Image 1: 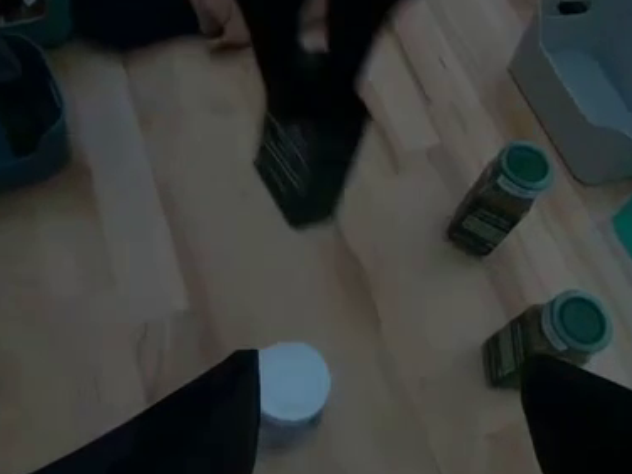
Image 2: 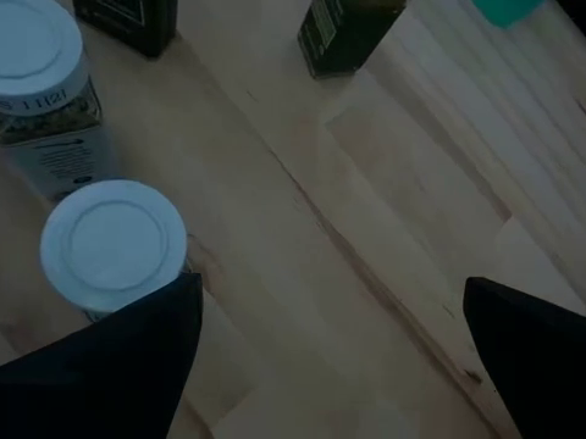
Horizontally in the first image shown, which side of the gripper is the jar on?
right
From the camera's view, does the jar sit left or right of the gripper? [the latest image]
left
